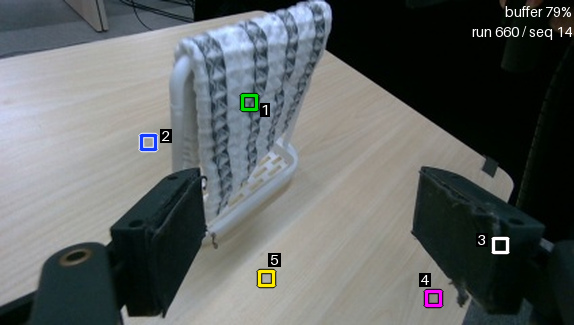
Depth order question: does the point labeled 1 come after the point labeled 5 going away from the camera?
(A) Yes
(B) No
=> B
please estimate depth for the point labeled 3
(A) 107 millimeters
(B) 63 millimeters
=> B
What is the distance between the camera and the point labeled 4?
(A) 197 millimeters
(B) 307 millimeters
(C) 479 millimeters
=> B
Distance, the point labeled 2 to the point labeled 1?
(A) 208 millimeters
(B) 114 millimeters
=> A
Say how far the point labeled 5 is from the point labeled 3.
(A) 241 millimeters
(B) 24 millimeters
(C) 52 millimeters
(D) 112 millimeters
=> A
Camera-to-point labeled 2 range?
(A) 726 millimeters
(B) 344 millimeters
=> B
